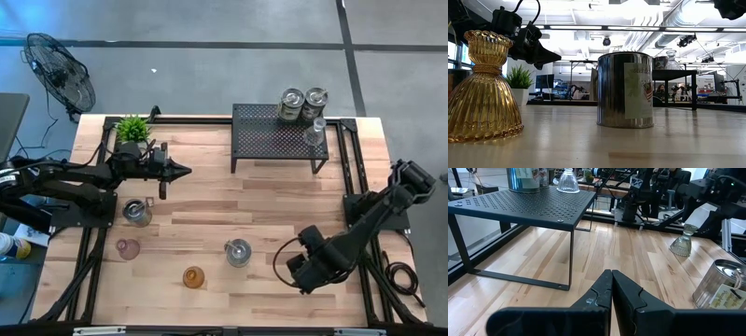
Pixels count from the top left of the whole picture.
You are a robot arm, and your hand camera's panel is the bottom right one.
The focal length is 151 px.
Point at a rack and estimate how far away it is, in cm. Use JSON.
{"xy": [527, 202], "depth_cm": 30.4}
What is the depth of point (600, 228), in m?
0.604
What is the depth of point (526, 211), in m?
0.260
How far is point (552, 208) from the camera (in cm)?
29.2
